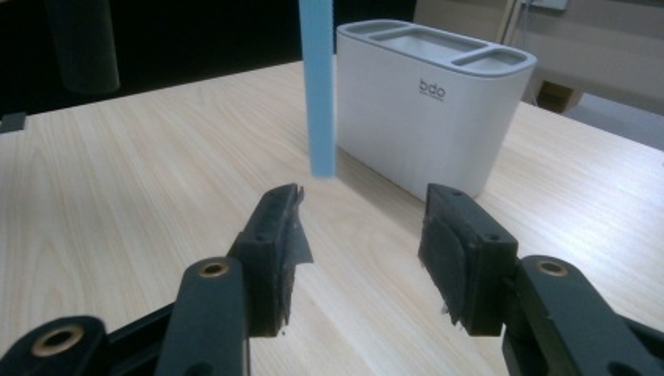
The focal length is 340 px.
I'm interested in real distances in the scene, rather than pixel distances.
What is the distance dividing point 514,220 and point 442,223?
0.216 metres

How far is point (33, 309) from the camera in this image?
196 millimetres

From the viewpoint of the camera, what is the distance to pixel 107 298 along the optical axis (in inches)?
7.98

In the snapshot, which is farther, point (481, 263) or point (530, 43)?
point (530, 43)

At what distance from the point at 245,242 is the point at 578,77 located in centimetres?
169.3

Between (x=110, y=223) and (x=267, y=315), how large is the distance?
0.234 metres

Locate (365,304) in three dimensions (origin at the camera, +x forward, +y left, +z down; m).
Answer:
(0.205, -0.021, 0.071)

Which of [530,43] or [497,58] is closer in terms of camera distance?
[497,58]

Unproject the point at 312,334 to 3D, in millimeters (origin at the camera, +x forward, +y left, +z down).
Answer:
(189, 11, 82)

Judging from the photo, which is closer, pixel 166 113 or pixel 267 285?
pixel 267 285

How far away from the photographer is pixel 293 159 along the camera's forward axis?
33.0 centimetres

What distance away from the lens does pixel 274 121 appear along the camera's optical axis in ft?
1.290

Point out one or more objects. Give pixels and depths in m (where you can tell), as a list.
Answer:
- white holder (426, 101): 0.234 m
- hanging toothbrush (317, 86)

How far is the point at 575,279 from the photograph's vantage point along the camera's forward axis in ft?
0.211

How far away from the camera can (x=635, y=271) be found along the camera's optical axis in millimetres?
231

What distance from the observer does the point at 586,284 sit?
63 millimetres

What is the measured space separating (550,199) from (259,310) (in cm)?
29.9

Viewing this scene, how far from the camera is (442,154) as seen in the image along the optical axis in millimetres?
244
